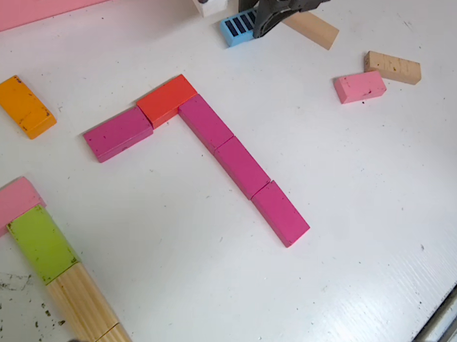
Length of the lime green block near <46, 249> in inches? The estimated length of the lime green block near <46, 249> is 2.3 inches.
